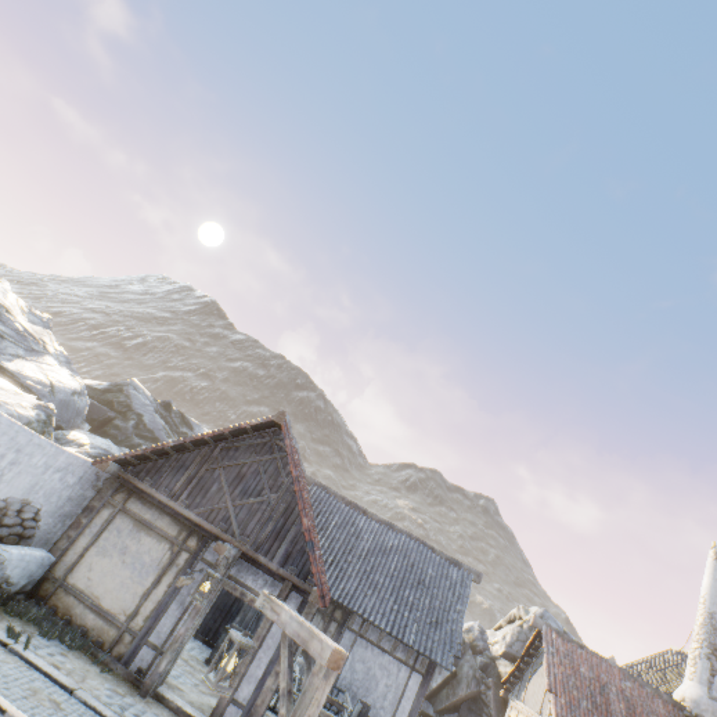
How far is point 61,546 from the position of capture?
10795mm

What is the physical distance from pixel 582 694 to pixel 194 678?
12.6 meters

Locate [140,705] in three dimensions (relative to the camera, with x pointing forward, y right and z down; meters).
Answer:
(9.09, -4.07, 6.54)

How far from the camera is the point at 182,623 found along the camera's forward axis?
1021 centimetres

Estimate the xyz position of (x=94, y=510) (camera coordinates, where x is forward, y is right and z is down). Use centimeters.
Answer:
(1113, -613, 354)

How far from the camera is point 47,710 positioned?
7.41 metres

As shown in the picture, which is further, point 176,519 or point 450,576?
point 450,576

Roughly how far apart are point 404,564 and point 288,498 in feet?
24.5

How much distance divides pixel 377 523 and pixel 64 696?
11125mm

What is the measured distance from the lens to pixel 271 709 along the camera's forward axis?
40.9 feet

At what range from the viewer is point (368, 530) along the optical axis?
1712cm

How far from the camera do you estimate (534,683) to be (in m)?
16.5

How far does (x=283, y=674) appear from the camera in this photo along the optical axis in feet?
16.8

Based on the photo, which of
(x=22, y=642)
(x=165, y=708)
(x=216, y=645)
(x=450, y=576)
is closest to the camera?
(x=22, y=642)

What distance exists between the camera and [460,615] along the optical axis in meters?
15.3

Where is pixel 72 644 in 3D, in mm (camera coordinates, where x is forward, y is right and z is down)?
(9672, -5667, 5708)

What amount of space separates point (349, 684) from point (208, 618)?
495cm

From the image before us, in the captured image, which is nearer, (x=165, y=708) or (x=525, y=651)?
(x=165, y=708)

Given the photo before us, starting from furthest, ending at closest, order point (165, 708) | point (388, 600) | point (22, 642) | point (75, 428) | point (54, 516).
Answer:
point (75, 428) → point (388, 600) → point (54, 516) → point (165, 708) → point (22, 642)

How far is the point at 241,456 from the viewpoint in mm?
11493

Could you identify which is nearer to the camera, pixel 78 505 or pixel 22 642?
pixel 22 642

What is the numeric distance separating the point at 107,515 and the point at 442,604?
428 inches

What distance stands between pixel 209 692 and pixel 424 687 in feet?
21.6
